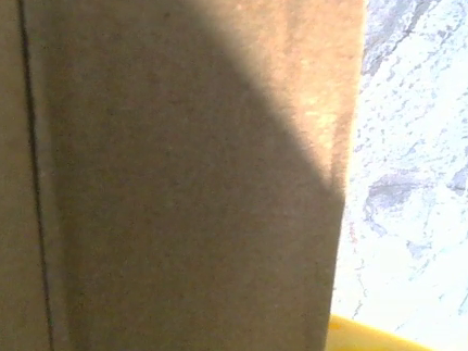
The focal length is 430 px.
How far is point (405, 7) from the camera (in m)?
0.166
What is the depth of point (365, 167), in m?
0.181
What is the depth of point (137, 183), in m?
0.051
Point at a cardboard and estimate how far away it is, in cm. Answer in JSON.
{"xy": [194, 35], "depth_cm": 4.9}
